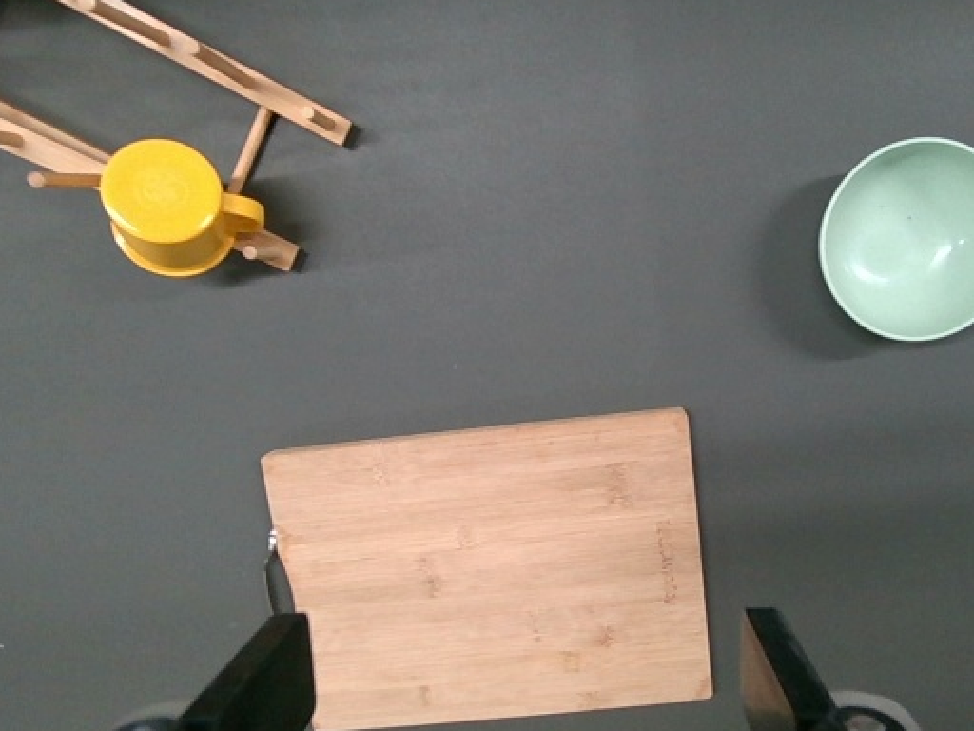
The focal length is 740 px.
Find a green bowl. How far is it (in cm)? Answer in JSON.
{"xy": [923, 223], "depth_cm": 53.3}
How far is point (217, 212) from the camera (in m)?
0.459
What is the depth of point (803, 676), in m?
0.120
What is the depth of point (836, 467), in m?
0.571
